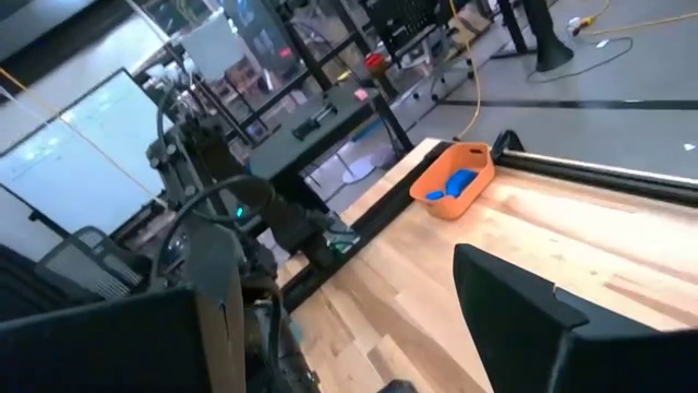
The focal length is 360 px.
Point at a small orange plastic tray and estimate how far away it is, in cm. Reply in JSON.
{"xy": [466, 156], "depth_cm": 70.0}
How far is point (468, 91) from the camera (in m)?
3.152
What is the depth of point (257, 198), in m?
0.580
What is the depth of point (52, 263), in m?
2.338
